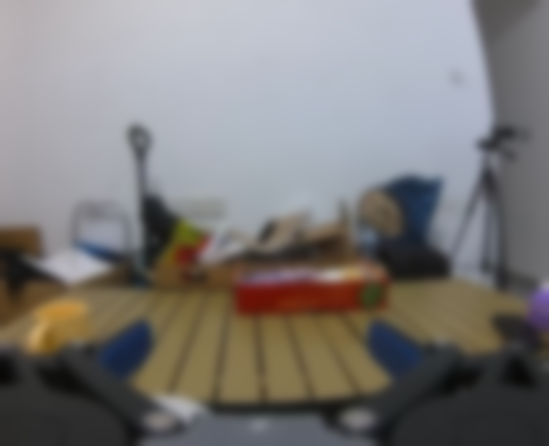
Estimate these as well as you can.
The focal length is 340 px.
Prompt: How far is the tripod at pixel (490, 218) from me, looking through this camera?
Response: Its depth is about 48.8 inches.

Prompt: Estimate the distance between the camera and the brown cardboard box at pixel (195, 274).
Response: 34.3 inches, roughly.

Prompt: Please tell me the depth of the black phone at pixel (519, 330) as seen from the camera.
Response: I'd say 19.0 inches.

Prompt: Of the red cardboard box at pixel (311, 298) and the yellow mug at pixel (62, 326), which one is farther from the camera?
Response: The red cardboard box, it's more distant.

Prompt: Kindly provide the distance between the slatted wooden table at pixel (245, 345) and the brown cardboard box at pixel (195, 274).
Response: Around 14.7 inches, point to point.

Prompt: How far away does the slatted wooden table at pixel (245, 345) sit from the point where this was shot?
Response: Close to 21.3 inches.

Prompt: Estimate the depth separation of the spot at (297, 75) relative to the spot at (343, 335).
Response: About 34.8 inches.

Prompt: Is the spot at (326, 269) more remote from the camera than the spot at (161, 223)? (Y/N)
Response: N

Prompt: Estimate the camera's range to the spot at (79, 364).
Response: Around 2.9 inches.

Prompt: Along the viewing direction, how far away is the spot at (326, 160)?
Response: Approximately 58.4 inches.

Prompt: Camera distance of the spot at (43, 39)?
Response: I'd estimate 53.7 inches.

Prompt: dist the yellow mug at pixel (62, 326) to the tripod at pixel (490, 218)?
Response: Approximately 59.0 inches.

